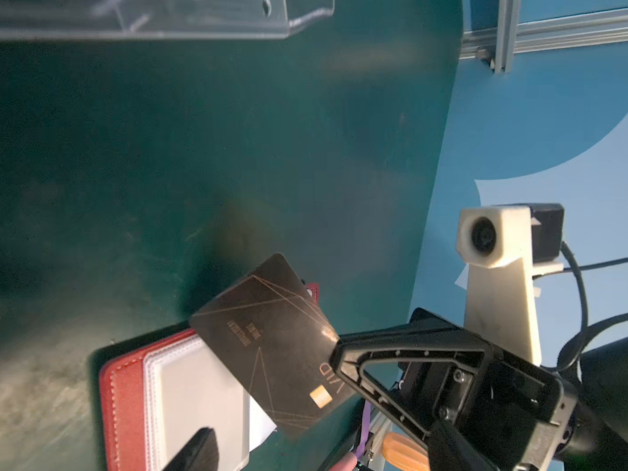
Is the spot at pixel (455,460) less than 20 centimetres out from the lens? (yes/no) Yes.
Say how much deeper the spot at pixel (238,427) sits than the spot at pixel (123,267). Measure in centimeters. About 6.7 centimetres.
From the camera, how far is the spot at pixel (278,121) (centimeters)? Roughly 18.0 centimetres from the viewpoint.
Which has the larger depth value, the spot at pixel (407,226) or the spot at pixel (43,42)? The spot at pixel (407,226) sits farther back.
Using depth, how far is the spot at pixel (43,42) from the spot at pixel (455,460) (centimeters)? 15.4 centimetres
I'd like the distance from the camera to the spot at pixel (475,385). Measure in centimeters. It's 15.1 centimetres away.
Could you tell me how far apart the spot at pixel (123,267) and the spot at pixel (278,121) really are (centimeters)? 11.0 centimetres or so.
